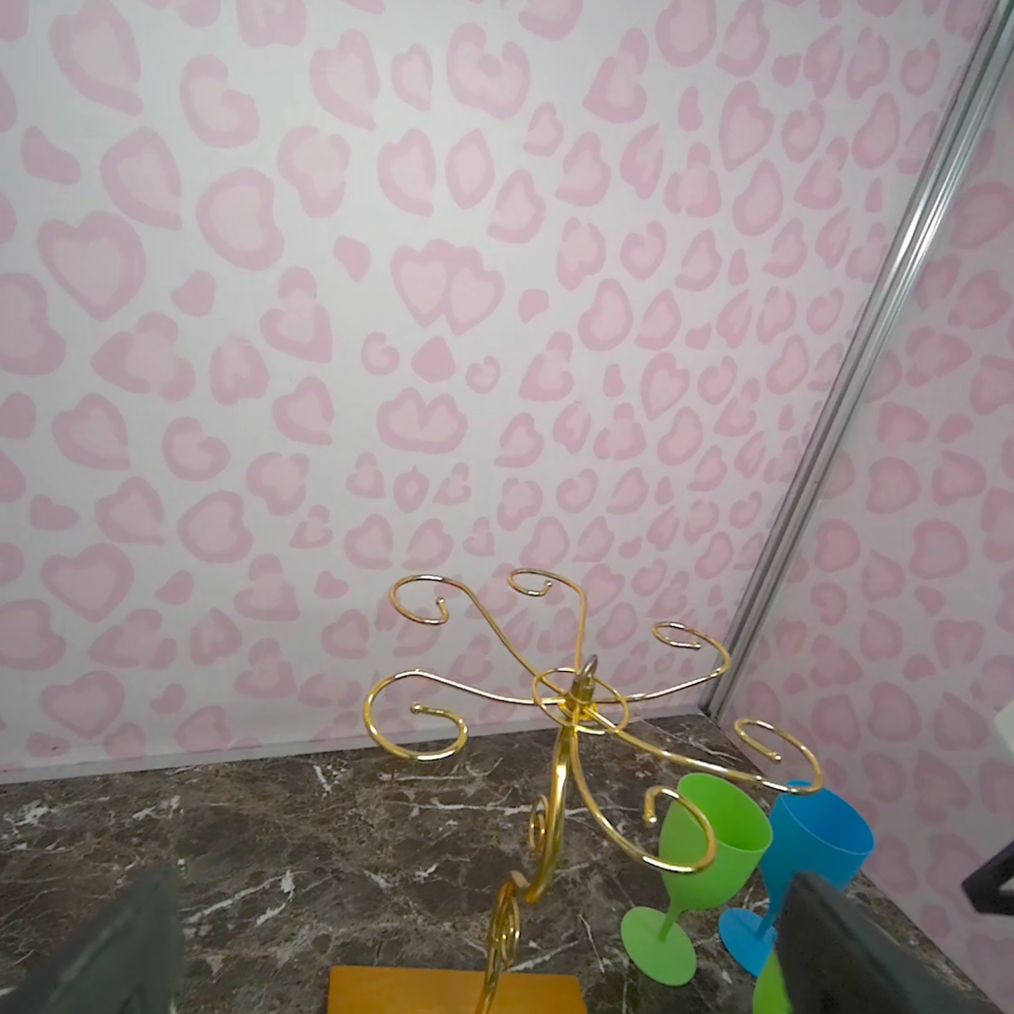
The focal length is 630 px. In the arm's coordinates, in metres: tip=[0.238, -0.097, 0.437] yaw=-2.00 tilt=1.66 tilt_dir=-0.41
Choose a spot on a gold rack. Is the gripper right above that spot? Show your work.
Gold rack: at (574, 705)
Spot straight below the gripper: below the picture
Offset right in the picture ≈ 0.089 m
Offset up in the picture ≈ 0.229 m
Picture right, in the arm's axes = (cos(yaw), sin(yaw)) = (cos(-2.00), sin(-2.00)) = (-0.416, -0.909)
Picture up, in the arm's axes = (-sin(yaw), cos(yaw)) = (0.909, -0.416)
Move = offset right × picture right + offset up × picture up = 0.089 × (-0.416, -0.909) + 0.229 × (0.909, -0.416) = (0.171, -0.176) m
Goal = tip + move = (0.238, -0.097) + (0.171, -0.176) = (0.409, -0.273) m
Distance to move = √(0.171² + (-0.176)²) = 0.245 m
Lined up (within 0.02 m)? 0.245 ≥ 0.02, so no
